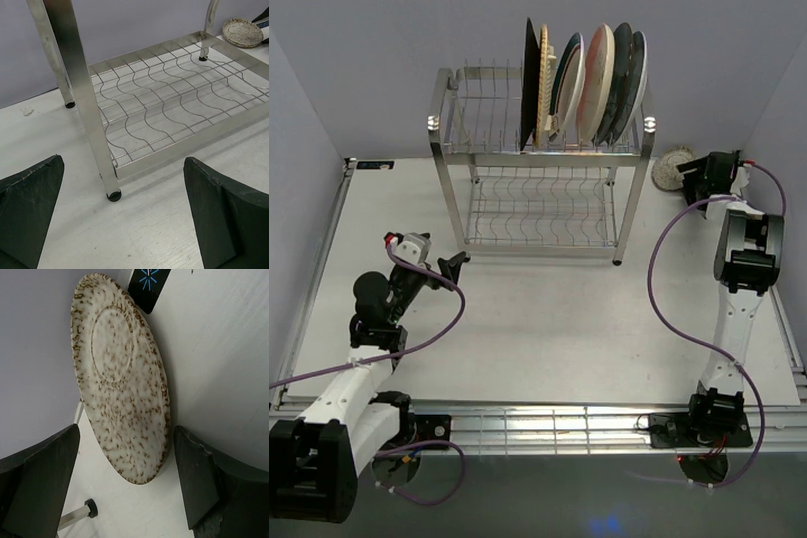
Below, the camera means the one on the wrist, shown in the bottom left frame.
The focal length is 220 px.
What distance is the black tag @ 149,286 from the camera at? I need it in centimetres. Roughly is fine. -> 15
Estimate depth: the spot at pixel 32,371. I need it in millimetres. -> 251
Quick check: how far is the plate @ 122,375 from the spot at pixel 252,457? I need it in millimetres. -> 111
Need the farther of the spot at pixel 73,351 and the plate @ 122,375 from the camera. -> spot at pixel 73,351
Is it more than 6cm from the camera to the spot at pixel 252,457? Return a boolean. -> true
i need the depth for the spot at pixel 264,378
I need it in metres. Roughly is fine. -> 0.10
